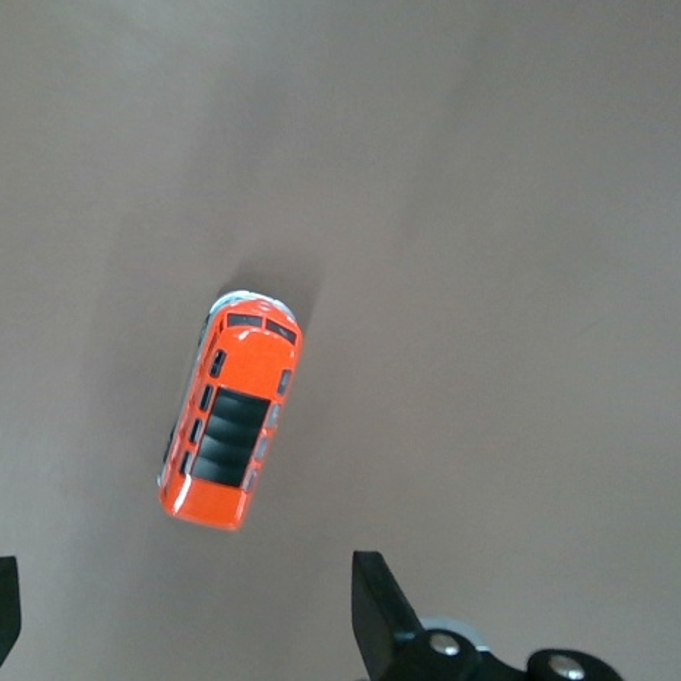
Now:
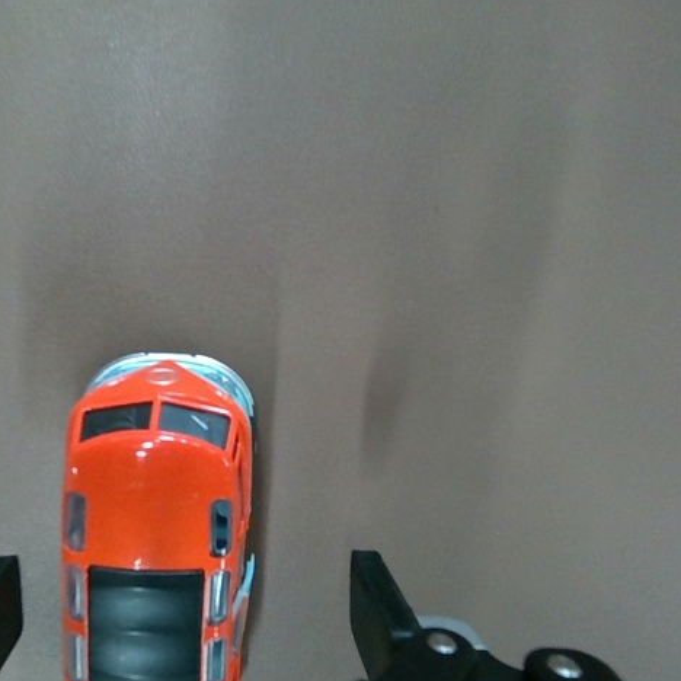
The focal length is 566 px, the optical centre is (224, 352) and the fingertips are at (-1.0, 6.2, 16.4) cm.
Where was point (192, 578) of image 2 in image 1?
[265, 402]
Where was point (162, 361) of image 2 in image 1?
[258, 298]
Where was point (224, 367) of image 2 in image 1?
[288, 309]
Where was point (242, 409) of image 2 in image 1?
[299, 331]
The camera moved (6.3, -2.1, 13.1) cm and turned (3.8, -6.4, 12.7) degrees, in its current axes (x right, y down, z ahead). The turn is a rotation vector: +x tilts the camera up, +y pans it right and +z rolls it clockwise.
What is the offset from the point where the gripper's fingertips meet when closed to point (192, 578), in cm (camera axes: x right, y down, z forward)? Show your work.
In image 1: (265, 402)
Lens distortion: small
Without the rotation = (265, 402) rotated by (-3.8, 6.4, -12.7) degrees = (344, 423)
Parallax in y = 423 - 578 = -155 px
Pixels from centre = 423 - 352 = 71 px
Depth = (focal length * move down - pixels from centre * move ahead) / parallax = (566 * (-2.1) - 71 * 13.1) / (-155) = (-1188.6 - 930.1) / (-155) = -2118.7 / (-155) = 13.7 cm
Right of the camera = (x - centre x) * depth / focal length = (192 - 224) * 13.7 / 566 = -0.8 cm
Down from the camera = (y - centre y) * depth / focal length = (578 - 352) * 13.7 / 566 = 5.5 cm
From the fingertips = (right, down, depth) - fingertips = (-0.8, 5.5, 13.7) - (-1.0, 6.2, 16.4) = (0.2, -0.7, -2.7) cm
Is that point where the fingertips would close? maybe
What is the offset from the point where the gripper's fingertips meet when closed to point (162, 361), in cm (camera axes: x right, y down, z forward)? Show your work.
In image 1: (258, 298)
Lens distortion: small
Without the rotation = (258, 298) rotated by (-3.8, 6.4, -12.7) degrees = (313, 322)
Parallax in x = 313 - 162 = 151 px
Pixels from centre = 313 - 224 = 89 px
Depth = (focal length * move right - pixels from centre * move ahead) / parallax = (566 * 6.3 - 89 * 13.1) / 151 = (3565.8 - 1165.9) / 151 = 2399.9 / 151 = 15.9 cm
Right of the camera = (x - centre x) * depth / focal length = (162 - 224) * 15.9 / 566 = -1.7 cm
Down from the camera = (y - centre y) * depth / focal length = (361 - 352) * 15.9 / 566 = 0.3 cm
From the fingertips = (right, down, depth) - fingertips = (-1.7, 0.3, 15.9) - (-1.0, 6.2, 16.4) = (-0.7, -5.9, -0.5) cm
Is that point where the fingertips would close? no
